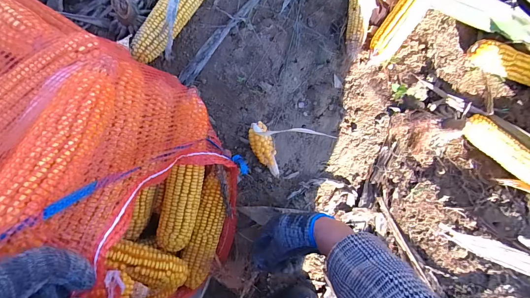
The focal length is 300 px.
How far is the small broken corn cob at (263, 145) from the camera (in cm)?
51.7
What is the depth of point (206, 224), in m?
0.46
